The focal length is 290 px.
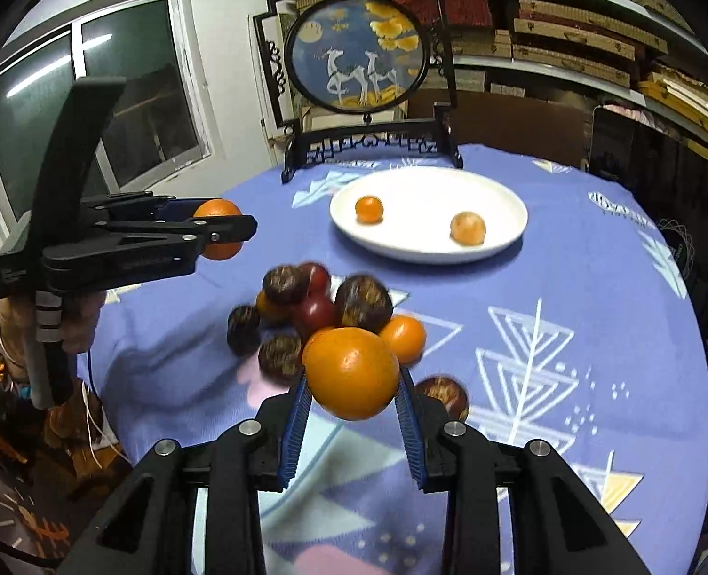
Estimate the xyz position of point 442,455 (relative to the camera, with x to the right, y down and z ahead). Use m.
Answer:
(0.023, 0.043, 0.063)

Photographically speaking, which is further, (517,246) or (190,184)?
(190,184)

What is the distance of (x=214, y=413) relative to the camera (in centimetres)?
19.5

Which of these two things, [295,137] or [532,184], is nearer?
[532,184]

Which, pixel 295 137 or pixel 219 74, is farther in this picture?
pixel 219 74

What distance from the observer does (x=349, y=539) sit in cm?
11.7

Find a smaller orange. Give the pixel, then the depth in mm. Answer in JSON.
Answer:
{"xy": [352, 373], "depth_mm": 95}

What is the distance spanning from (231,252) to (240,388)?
110 millimetres

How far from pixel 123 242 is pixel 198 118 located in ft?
5.00

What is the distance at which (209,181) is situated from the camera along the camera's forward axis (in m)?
1.30

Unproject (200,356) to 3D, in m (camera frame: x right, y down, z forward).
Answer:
(-0.147, 0.064, 0.244)

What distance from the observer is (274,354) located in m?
0.21

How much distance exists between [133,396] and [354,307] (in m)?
0.23

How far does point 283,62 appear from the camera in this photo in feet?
1.59

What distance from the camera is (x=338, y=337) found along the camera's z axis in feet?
0.35

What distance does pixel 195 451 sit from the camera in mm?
63

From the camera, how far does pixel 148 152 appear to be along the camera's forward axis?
1059 millimetres

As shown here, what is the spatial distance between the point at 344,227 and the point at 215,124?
4.501 ft
